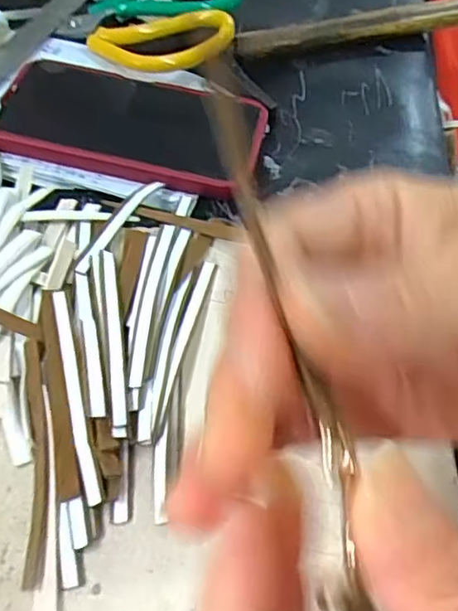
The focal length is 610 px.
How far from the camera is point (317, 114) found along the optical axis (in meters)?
0.410

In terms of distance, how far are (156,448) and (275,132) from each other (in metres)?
0.246

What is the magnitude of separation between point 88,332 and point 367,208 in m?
0.159

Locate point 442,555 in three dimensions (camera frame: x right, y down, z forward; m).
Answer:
(0.036, 0.042, 0.101)

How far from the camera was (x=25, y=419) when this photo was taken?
251mm

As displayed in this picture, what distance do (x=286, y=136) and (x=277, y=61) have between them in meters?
0.074

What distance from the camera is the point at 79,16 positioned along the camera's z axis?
452 millimetres

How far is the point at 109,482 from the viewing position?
233 mm

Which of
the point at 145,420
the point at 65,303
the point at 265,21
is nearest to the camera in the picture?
the point at 145,420

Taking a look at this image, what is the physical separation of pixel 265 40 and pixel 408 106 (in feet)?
0.369

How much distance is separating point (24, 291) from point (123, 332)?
0.054 m

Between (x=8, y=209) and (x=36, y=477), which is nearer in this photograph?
(x=36, y=477)

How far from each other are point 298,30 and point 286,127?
0.278 feet

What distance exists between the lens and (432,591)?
9.8 cm

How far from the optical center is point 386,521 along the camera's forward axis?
10.2 cm

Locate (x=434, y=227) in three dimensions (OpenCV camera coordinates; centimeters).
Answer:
(4.7, -1.8, 14.1)

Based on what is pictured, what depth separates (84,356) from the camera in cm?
25.9

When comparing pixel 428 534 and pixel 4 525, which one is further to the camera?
pixel 4 525

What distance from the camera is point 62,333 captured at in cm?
26.7

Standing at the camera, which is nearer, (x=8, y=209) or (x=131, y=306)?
(x=131, y=306)

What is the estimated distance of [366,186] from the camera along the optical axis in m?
0.147

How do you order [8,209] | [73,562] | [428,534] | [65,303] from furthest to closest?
1. [8,209]
2. [65,303]
3. [73,562]
4. [428,534]

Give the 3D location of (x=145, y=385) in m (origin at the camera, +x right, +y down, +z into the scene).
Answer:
(-0.035, 0.034, 0.254)
